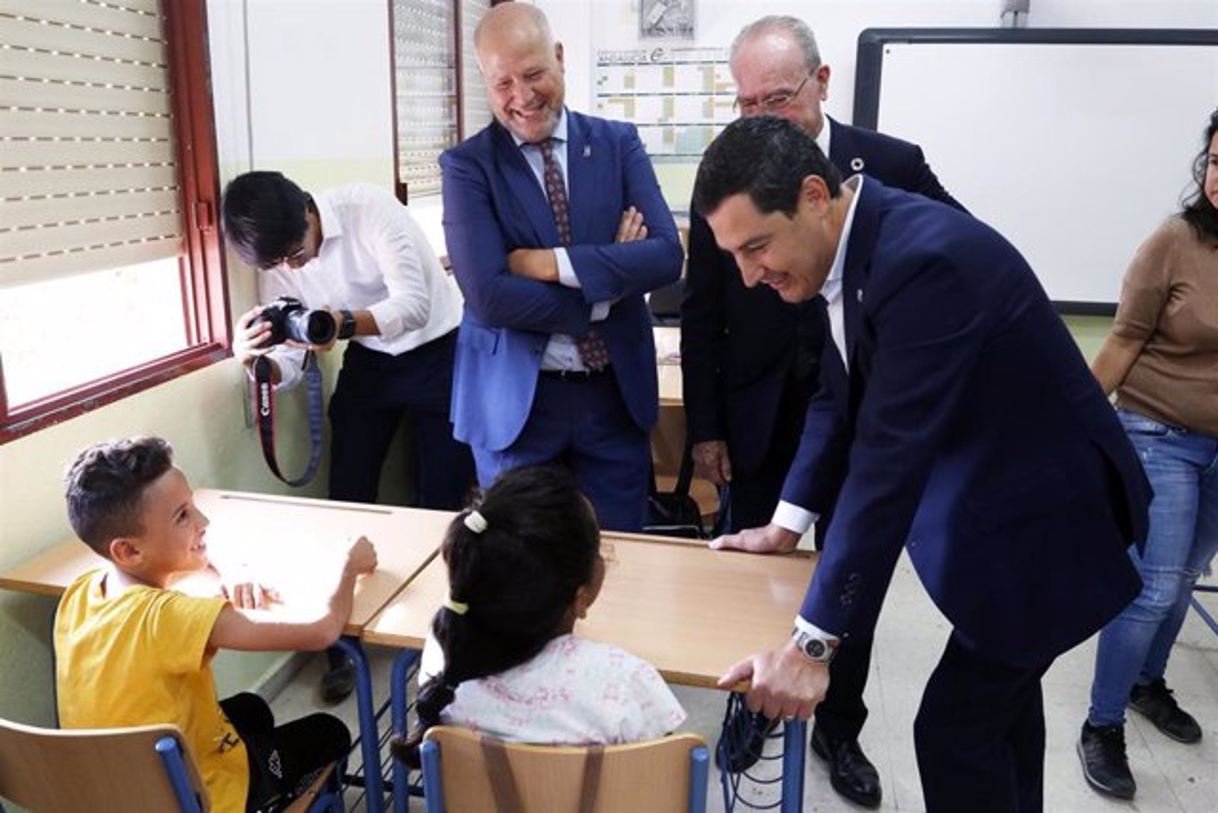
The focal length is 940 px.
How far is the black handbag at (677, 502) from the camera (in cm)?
313.9
